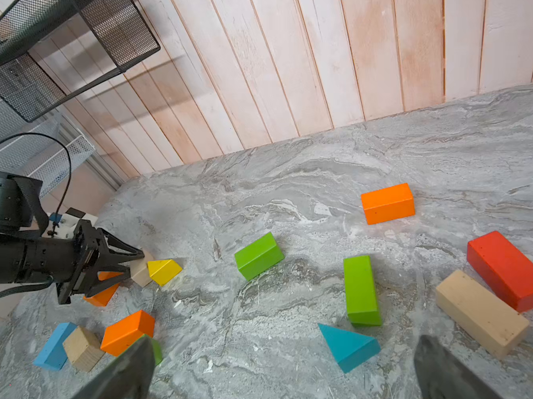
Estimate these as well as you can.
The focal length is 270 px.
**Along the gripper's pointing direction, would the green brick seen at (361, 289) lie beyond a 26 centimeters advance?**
Nope.

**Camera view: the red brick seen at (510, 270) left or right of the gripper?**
Right.

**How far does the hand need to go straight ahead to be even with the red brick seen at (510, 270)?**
About 11.7 centimeters.

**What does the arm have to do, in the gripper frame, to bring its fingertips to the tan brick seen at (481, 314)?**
Right 15.7 centimeters; down 8.5 centimeters; forward 9.3 centimeters.

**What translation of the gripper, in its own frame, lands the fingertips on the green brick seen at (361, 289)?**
Right 7.5 centimeters; down 10.8 centimeters; forward 14.2 centimeters.

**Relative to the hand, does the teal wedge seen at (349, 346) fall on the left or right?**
Right.

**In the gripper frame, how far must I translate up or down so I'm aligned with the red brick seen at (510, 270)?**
Down 6.4 centimeters.

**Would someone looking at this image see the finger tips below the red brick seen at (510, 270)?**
Yep.

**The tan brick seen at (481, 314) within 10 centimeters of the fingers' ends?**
Nope.

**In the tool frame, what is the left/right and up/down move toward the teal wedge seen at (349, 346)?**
Right 5.6 centimeters; down 12.8 centimeters.

